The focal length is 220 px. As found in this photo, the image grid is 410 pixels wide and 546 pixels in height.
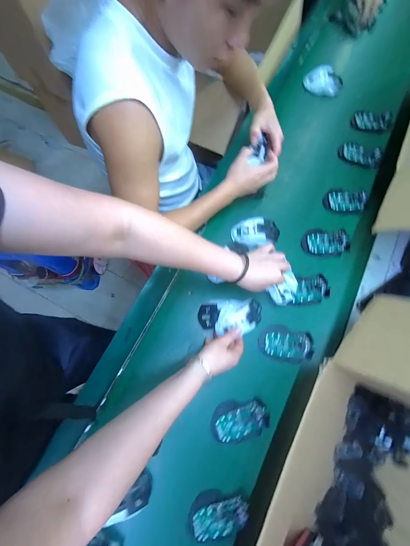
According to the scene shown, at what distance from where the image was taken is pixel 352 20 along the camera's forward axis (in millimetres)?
773

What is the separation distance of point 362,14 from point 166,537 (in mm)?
1519

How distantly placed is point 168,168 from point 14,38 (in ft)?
3.618

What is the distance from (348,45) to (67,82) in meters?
1.206

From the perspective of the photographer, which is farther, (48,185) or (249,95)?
(249,95)

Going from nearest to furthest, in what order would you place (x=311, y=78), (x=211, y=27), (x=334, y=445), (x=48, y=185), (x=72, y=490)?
(x=48, y=185) → (x=72, y=490) → (x=211, y=27) → (x=334, y=445) → (x=311, y=78)

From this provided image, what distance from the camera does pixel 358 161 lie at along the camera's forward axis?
0.628m

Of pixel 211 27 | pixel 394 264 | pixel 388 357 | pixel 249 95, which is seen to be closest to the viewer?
pixel 211 27

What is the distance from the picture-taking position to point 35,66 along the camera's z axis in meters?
1.011

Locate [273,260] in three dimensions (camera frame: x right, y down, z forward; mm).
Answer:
(132, -24, 429)

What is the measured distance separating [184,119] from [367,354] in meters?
0.586

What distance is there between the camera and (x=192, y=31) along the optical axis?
0.307 m

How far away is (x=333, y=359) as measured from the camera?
37.5 centimetres

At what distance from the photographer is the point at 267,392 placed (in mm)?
459

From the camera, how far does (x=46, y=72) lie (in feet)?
3.325

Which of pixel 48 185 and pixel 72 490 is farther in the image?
pixel 72 490

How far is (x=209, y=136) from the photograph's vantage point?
673 mm

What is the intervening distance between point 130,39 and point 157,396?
20.44 inches

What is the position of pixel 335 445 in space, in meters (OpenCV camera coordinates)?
(0.237, 0.315, 0.404)

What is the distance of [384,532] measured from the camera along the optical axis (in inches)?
14.25

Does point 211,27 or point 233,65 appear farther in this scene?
point 233,65

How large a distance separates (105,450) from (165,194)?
0.532 m

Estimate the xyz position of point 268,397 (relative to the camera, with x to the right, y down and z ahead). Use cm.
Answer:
(13.1, 25.7, 45.8)
